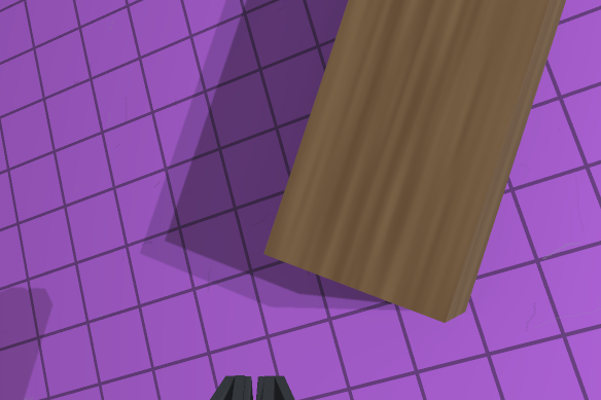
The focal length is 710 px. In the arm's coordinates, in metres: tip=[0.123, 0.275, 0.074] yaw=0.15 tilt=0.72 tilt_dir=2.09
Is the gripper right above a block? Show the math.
Block: pixel (427, 102)
Where the gripper would land if lowered straight down: (384, 335)
Error right in the image: about 0.022 m
Error up in the image: about 0.059 m
Image right, in the arm's axes = (cos(yaw), sin(yaw)) = (cos(0.15), sin(0.15)) = (0.989, 0.149)
Image up, in the arm's axes = (-sin(yaw), cos(yaw)) = (-0.149, 0.989)
Move = error right * image right + error up * image up = 0.022 * (0.989, 0.149) + 0.059 * (-0.149, 0.989) = (0.013, 0.062) m
New position = tip + move = (0.123, 0.275) + (0.013, 0.062) = (0.136, 0.337) m
Length of the move = sqrt(0.013^2 + 0.062^2) = 0.063 m
Lined up (within 0.02 m)? 0.063 >= 0.02, so no
